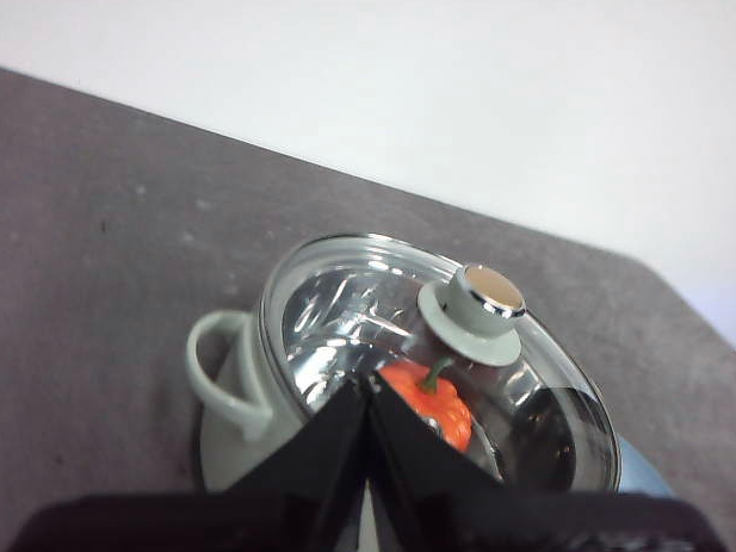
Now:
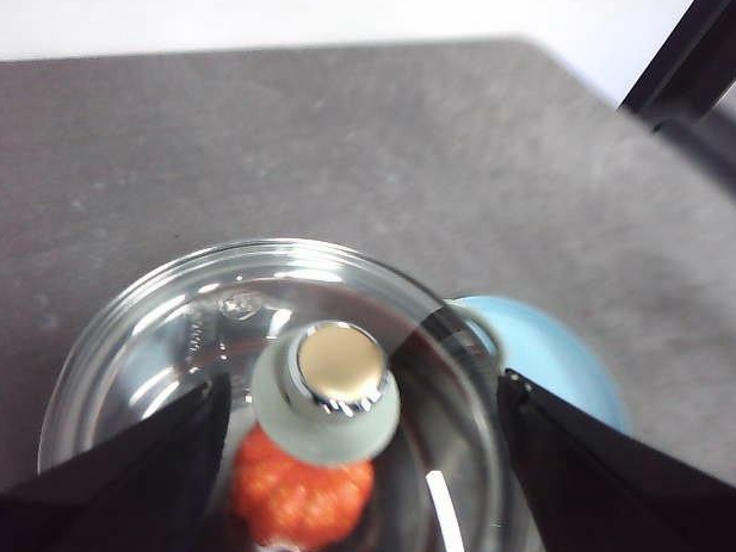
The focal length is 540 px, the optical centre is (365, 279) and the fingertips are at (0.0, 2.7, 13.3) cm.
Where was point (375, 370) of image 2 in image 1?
[513, 303]
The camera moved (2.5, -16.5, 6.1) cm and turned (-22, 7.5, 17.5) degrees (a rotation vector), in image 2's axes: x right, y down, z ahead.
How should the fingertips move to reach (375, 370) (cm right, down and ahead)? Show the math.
In image 1: (513, 303)
Lens distortion: small
Without the rotation = (513, 303) rotated by (22, -7.5, -17.5) degrees = (415, 55)
Disparity in y = 55 - 370 = -315 px
Pixels from centre = 55 - 279 = -224 px
Depth = (focal length * move down - pixels from centre * move ahead) / disparity = (540 * (-16.5) - (-224) * 6.1) / (-315) = (-8910 - (-1366.4)) / (-315) = -7543.6 / (-315) = 23.9 cm
Right of the camera = (x - centre x) * depth / focal length = (375 - 365) * 23.9 / 540 = 0.4 cm
Down from the camera = (y - centre y) * depth / focal length = (370 - 279) * 23.9 / 540 = 4.0 cm
From the fingertips = (right, down, depth) - fingertips = (0.4, 4.0, 23.9) - (0.0, 2.7, 13.3) = (0.4, 1.3, 10.6) cm
Would closing now pinch that exact spot? no
